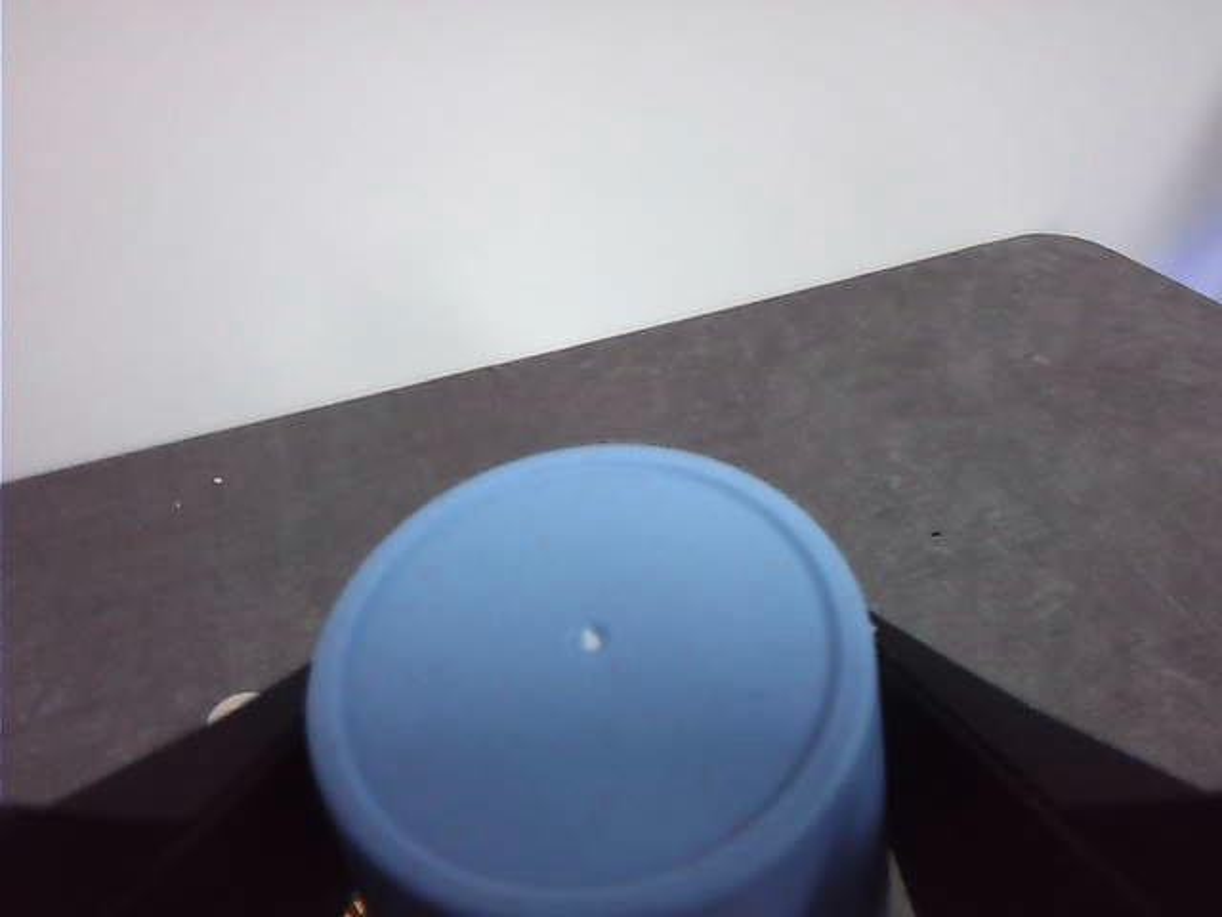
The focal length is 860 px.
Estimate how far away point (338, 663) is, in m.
0.090
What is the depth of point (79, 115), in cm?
45.6
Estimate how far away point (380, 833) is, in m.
0.078
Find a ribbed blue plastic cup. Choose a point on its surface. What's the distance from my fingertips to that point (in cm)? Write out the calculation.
Where the fingertips would meet: pixel (624, 635), depth ≈ 13.3 cm
Ribbed blue plastic cup: pixel (596, 679), depth ≈ 8.6 cm
Ahead = object depth − fingertip depth = 8.6 − 13.3 = -4.7 cm
Right of the fingertips ≈ -0.3 cm
Down from the fingertips ≈ -0.5 cm
Total distance = √(ahead² + right² + down²) = √((-4.7)² + (-0.3)² + (-0.5)²) = 4.7 cm
